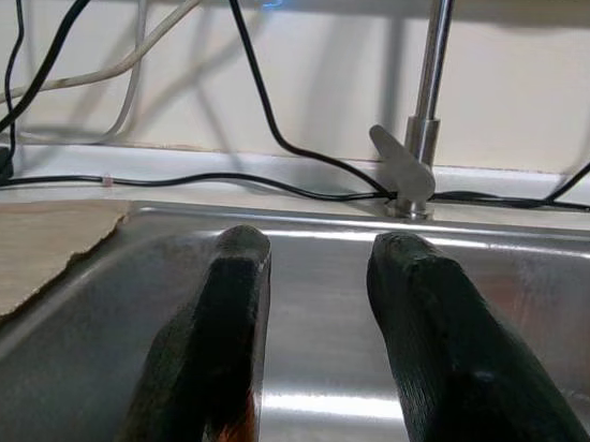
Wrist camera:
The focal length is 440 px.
What's the distance from my viewpoint to pixel (118, 88)? Looks like 424 mm.
Depth to pixel (173, 119), please. About 439 mm.
Figure out whether pixel (46, 403) or pixel (454, 162) is nearer the camera. Pixel (46, 403) sits closer.
Pixel (370, 14): less than 1000 mm from camera? yes
